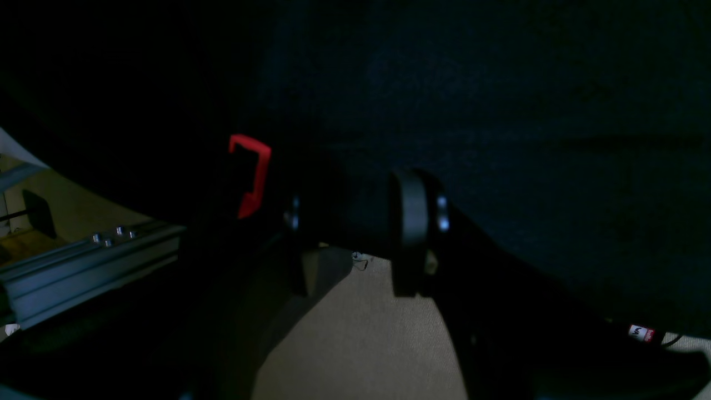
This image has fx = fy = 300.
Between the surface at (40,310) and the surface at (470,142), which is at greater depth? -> surface at (40,310)
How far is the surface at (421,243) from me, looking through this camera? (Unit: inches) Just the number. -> 3.1
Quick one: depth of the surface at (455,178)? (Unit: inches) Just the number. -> 5.7
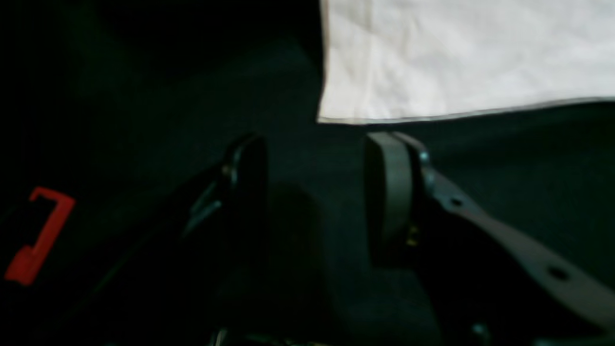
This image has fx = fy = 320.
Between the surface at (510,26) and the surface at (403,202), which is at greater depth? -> surface at (510,26)
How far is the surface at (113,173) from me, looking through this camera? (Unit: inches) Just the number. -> 8.5
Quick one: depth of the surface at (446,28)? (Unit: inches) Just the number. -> 5.9
